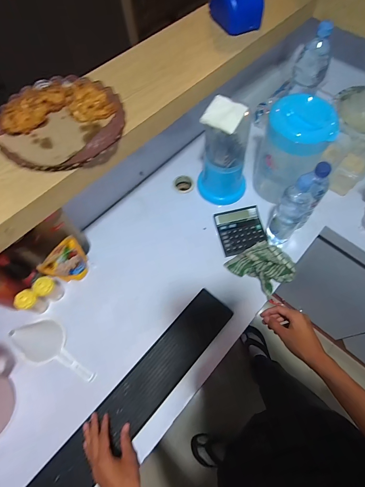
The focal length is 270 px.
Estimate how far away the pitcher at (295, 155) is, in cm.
70.4
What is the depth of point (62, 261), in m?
0.641
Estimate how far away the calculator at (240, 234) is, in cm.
74.8
